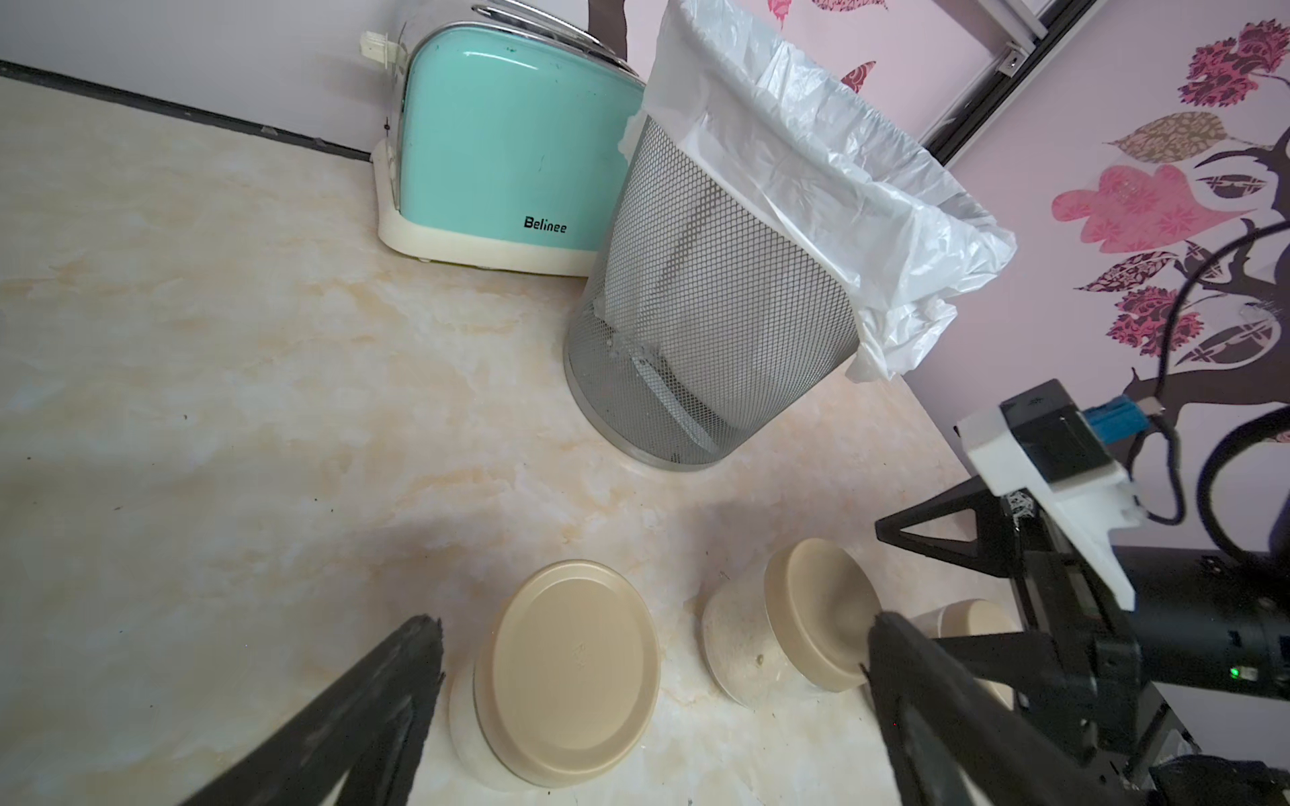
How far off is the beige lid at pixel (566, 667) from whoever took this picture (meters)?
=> around 0.19 m
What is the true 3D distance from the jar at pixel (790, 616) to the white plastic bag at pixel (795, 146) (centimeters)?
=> around 24 cm
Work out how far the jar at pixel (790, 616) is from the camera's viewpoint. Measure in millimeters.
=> around 269 mm
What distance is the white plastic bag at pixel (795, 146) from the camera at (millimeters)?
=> around 208 mm
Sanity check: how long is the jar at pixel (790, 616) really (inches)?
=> around 5 in
